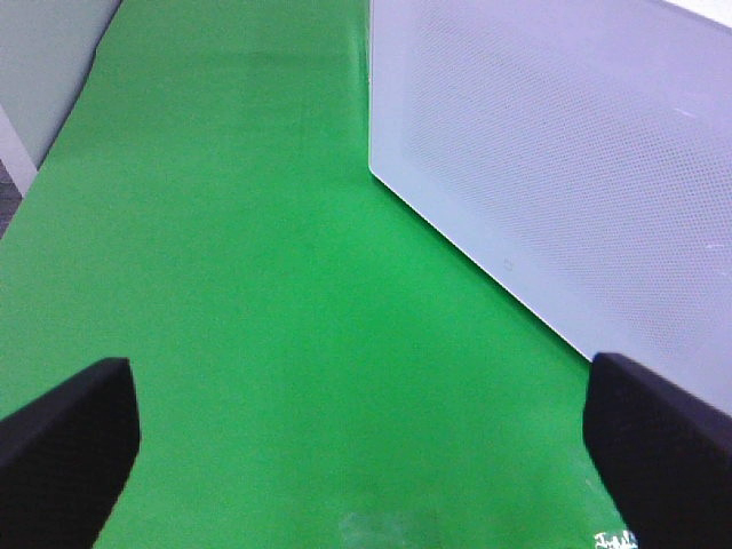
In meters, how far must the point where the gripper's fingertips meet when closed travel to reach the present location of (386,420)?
0.262

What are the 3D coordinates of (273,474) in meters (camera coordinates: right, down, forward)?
(-0.055, 0.138, 0.349)

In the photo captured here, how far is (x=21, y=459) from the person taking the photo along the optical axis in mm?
82

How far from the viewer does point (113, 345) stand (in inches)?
16.36

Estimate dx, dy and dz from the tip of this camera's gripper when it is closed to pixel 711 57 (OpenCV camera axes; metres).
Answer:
(0.151, -0.115, 0.126)

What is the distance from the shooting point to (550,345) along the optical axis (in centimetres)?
40.5

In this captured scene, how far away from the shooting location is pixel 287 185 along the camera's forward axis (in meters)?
0.531

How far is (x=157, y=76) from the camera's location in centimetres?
67.3

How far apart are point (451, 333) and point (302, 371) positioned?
0.365ft

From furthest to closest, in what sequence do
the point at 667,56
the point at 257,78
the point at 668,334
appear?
the point at 257,78 → the point at 668,334 → the point at 667,56

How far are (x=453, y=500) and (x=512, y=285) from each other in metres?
0.163

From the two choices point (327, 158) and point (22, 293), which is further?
point (327, 158)

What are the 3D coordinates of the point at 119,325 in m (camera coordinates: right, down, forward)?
(-0.184, 0.057, 0.428)

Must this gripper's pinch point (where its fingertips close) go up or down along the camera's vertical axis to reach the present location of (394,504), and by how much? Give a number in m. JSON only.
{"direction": "down", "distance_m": 0.118}

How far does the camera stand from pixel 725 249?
27.7cm

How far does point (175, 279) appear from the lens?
1.497ft

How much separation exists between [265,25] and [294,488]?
1.993 ft

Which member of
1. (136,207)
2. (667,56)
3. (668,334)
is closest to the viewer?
(667,56)

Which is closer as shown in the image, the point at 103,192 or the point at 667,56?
the point at 667,56

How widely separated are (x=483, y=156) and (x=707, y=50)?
0.163 metres

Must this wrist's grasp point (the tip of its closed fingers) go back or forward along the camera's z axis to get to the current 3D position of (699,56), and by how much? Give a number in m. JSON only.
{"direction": "forward", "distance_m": 0.130}

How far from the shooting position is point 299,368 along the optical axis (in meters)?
0.398

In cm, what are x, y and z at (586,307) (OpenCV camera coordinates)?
(14.6, 3.8, 37.2)

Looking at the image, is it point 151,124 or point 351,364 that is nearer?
point 351,364

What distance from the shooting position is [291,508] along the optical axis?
33.5 centimetres

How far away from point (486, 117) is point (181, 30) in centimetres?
53.3

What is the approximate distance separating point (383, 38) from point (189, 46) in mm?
385
